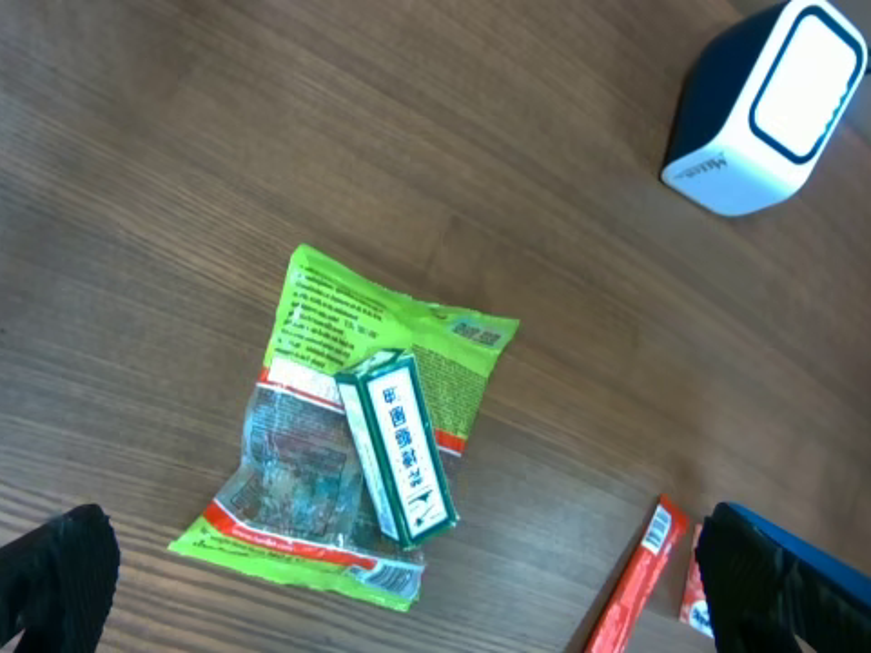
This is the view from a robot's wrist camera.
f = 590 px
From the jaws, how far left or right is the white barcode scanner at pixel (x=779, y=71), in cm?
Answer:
23.4 cm right to line up with the white barcode scanner at pixel (x=779, y=71).
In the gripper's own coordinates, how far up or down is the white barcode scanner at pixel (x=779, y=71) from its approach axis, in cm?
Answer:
In the end effector's frame, the vertical correction needed to align with the white barcode scanner at pixel (x=779, y=71) is 5.6 cm up.
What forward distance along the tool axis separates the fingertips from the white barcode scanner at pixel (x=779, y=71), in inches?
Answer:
Still 13.2 in.
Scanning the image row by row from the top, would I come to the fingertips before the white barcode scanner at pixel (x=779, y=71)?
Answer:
No.
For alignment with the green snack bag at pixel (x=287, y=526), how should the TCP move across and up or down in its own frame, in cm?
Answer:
In gripper coordinates, pointing the fingers straight at the green snack bag at pixel (x=287, y=526) calls for a shift of 5.8 cm left and 13.7 cm down.
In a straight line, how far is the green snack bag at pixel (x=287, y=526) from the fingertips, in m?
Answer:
Approximately 0.204 m.
